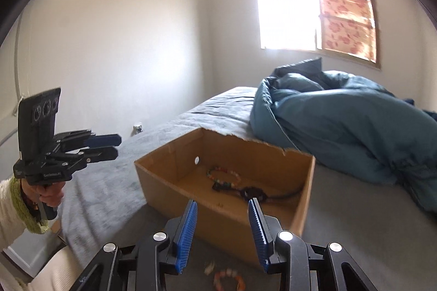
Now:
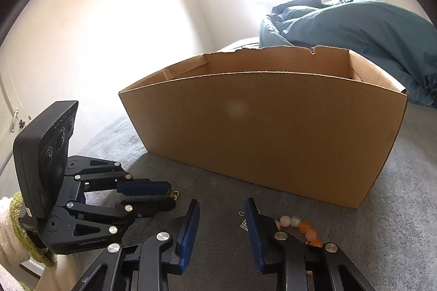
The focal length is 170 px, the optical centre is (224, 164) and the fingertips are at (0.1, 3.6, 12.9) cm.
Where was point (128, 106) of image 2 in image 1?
[142, 177]
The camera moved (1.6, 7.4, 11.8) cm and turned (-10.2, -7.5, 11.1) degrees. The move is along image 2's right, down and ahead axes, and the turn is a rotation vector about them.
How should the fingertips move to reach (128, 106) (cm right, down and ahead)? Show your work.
Match in image 1: (142, 177)
Lens distortion: too large to triangulate
Depth ≈ 19.0 cm
Right of the camera ≈ -12.7 cm
Down from the camera ≈ -7.7 cm
Offset = (right, down, depth) - fingertips = (-12.7, -7.7, 19.0) - (0.1, 3.6, 12.9) = (-12.8, -11.3, 6.1) cm
Between the fingers? no
